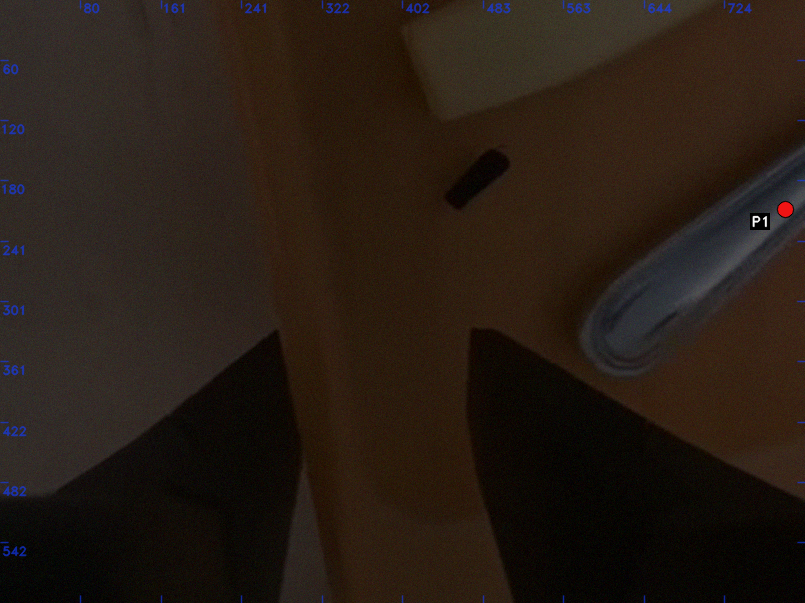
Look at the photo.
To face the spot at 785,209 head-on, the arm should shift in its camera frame up.
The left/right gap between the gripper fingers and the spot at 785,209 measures 76 millimeters to the right.
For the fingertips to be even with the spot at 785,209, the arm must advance 35 millimeters.
